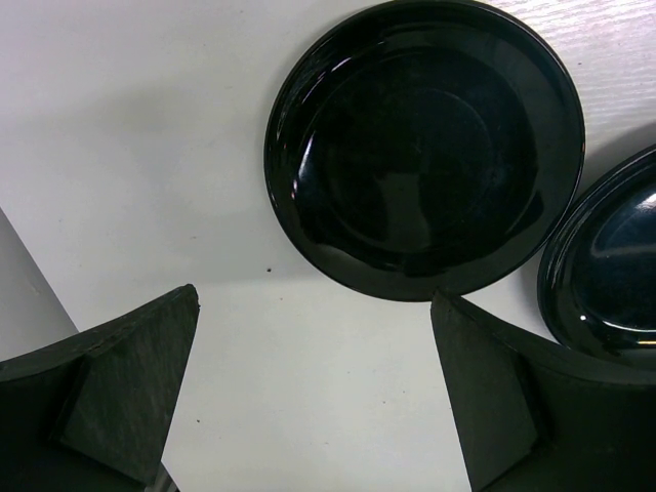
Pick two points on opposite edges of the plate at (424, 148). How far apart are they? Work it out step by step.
True size ≈ 15.3 cm
Edges: (264, 150), (583, 150)
Size in the image = 583 - 264 = 319 px
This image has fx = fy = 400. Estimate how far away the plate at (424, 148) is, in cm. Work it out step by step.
Distance = focal length · true size / size in the image = 400 · 15.3 / 319 = 19.2 cm
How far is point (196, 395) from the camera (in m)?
0.325
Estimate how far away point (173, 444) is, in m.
0.365
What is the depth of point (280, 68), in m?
0.196
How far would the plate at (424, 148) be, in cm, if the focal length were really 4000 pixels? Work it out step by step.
Distance = focal length · true size / size in the image = 4000 · 15.3 / 319 = 191.8 cm
